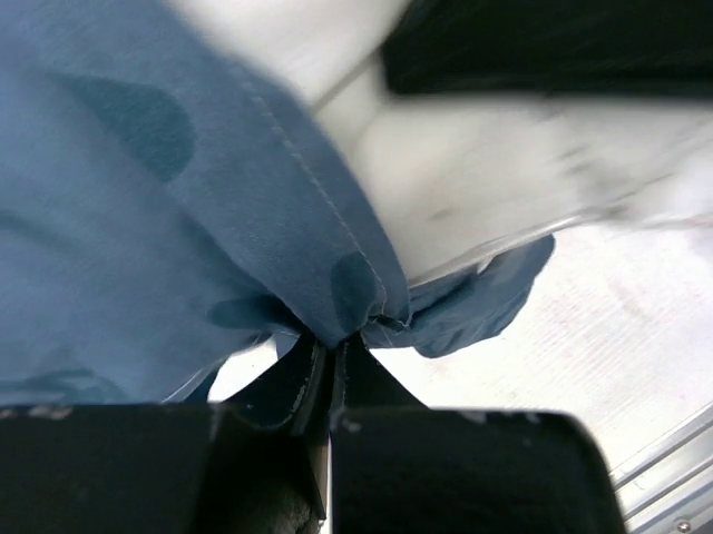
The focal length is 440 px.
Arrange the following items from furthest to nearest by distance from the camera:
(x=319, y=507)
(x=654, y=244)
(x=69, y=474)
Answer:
(x=654, y=244) → (x=319, y=507) → (x=69, y=474)

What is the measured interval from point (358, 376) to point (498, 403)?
0.943 ft

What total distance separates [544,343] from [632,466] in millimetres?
135

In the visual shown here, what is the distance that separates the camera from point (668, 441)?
34.4 cm

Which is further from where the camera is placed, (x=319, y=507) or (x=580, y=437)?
(x=319, y=507)

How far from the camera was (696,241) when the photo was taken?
30.3 centimetres

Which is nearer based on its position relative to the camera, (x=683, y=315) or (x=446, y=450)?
(x=446, y=450)

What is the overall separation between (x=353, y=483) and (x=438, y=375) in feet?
1.063

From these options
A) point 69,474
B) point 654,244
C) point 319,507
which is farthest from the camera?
point 654,244

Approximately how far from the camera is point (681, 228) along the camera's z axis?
301 mm

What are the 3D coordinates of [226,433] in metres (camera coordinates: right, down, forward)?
(-0.011, 0.014, 0.037)

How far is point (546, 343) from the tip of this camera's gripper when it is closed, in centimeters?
23.7

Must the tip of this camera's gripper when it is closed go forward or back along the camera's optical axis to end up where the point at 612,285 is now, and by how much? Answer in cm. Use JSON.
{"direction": "forward", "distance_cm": 16.5}

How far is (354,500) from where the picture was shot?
0.097 feet

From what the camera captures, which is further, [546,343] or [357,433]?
[546,343]

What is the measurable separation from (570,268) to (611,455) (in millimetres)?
164

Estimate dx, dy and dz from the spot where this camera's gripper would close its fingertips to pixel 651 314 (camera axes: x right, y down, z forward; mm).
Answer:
(223, 14, 169)

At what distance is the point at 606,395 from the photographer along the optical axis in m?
0.337

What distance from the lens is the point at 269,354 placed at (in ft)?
1.130

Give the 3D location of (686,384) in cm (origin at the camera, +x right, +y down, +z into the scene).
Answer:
(25.4, 8.6, 33.1)

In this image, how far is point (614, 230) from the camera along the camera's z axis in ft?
0.998

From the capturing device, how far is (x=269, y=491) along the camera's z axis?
2.07 inches

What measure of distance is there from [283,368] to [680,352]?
34.8 centimetres

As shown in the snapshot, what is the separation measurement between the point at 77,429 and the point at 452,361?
324 millimetres

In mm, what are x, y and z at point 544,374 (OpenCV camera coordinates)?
(146, 79, 335)

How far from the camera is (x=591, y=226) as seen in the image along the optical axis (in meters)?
0.304
